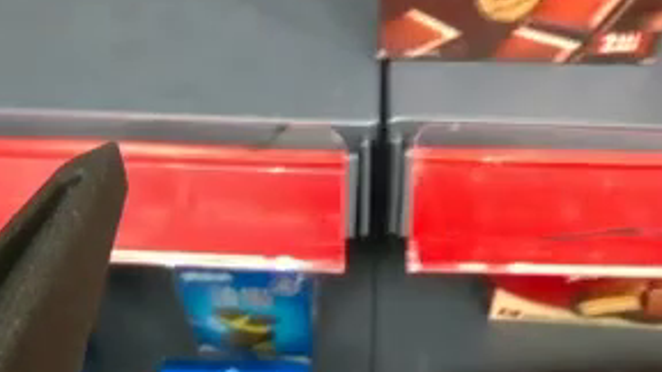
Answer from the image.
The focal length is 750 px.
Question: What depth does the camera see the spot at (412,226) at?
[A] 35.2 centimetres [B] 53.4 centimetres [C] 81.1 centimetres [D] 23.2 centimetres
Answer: [D]

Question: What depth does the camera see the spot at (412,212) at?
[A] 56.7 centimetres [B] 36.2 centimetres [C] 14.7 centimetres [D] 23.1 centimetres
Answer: [D]

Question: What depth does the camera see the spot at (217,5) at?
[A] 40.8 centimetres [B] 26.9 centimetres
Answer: [B]

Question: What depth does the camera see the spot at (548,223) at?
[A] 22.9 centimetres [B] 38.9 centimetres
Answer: [A]

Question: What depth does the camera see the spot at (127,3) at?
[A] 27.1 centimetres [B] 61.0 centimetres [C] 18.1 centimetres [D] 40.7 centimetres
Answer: [A]

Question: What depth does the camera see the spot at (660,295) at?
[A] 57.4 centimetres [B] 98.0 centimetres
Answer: [A]

